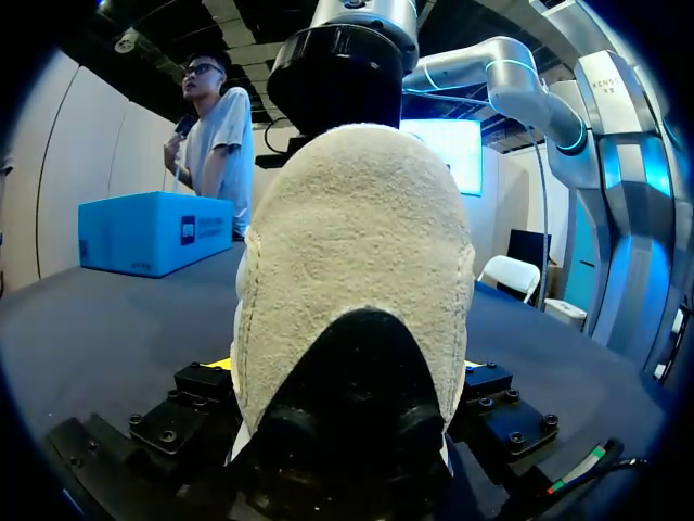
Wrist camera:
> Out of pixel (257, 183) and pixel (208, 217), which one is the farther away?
I think pixel (257, 183).
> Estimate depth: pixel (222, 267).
It's 400 mm away.
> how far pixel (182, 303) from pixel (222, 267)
Somewhere around 190 mm.
